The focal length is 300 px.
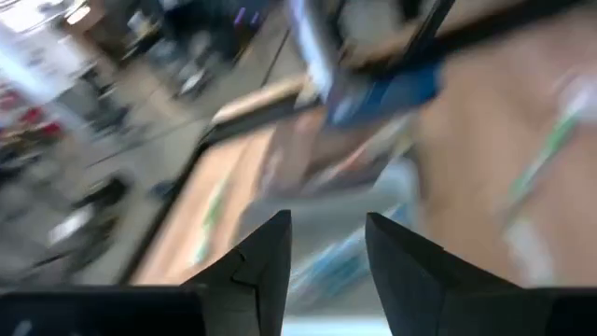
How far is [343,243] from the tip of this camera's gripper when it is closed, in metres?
0.196

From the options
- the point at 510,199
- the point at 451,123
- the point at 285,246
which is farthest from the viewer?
the point at 451,123

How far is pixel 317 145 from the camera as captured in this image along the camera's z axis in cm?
50.9

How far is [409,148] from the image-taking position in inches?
15.38

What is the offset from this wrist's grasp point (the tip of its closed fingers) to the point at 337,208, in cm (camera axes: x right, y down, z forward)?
(3.0, 2.3, 22.6)

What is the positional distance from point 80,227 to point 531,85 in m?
3.485

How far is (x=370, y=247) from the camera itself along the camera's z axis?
9.9 cm

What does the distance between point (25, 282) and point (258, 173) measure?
9.494 ft

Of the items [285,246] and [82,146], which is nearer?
[285,246]

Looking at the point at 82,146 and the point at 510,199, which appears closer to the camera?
the point at 510,199

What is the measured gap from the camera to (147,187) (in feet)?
9.998

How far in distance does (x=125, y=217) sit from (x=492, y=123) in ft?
10.372

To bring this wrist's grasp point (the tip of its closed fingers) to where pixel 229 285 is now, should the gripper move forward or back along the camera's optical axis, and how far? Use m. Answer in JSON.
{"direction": "back", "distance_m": 0.052}

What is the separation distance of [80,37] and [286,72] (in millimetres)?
3017

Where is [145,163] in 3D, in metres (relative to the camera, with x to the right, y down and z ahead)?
(-1.810, -0.082, 3.507)

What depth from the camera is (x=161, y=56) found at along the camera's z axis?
393.3 cm

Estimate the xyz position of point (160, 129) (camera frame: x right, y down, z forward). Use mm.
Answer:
(-1899, -563, 4075)

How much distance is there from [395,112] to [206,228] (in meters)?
0.358

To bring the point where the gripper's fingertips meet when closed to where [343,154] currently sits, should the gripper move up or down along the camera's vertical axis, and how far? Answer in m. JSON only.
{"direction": "up", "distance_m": 0.044}

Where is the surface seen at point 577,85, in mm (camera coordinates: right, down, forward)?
(307, -95, 332)

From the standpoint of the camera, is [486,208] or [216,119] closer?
[486,208]

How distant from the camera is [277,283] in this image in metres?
0.079

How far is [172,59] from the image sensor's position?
156.60 inches

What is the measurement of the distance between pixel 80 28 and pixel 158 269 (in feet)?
15.886

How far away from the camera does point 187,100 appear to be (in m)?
4.290

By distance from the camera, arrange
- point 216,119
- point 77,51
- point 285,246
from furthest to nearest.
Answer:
1. point 77,51
2. point 216,119
3. point 285,246

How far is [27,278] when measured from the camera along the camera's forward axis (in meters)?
2.394
